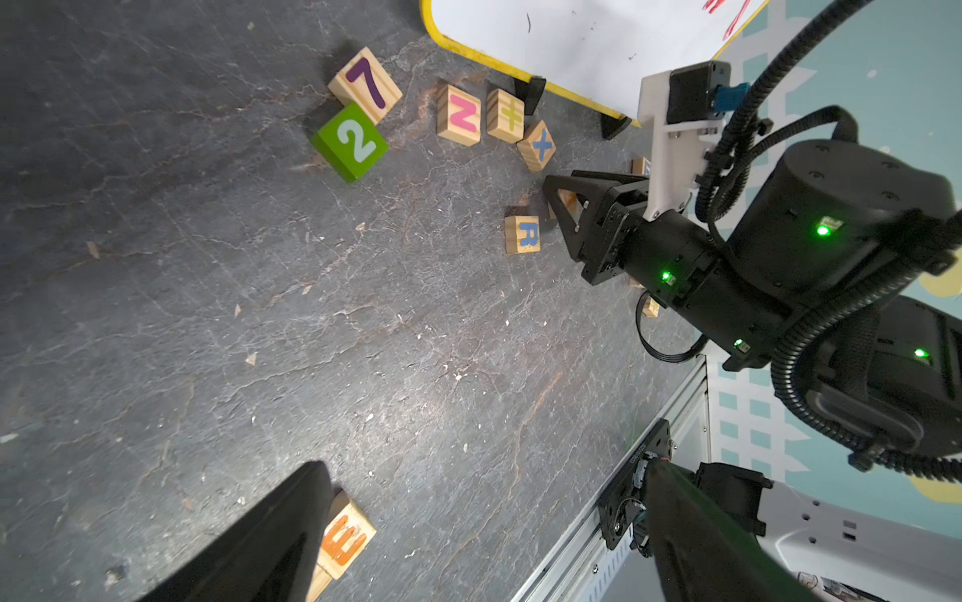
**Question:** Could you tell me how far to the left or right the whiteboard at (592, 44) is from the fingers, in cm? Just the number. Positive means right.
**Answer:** +9

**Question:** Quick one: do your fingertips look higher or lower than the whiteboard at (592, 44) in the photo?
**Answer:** lower

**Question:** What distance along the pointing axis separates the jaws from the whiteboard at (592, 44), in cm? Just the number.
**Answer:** 27

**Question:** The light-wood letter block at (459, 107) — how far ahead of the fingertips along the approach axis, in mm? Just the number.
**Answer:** 206

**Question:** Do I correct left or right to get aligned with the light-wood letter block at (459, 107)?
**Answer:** left

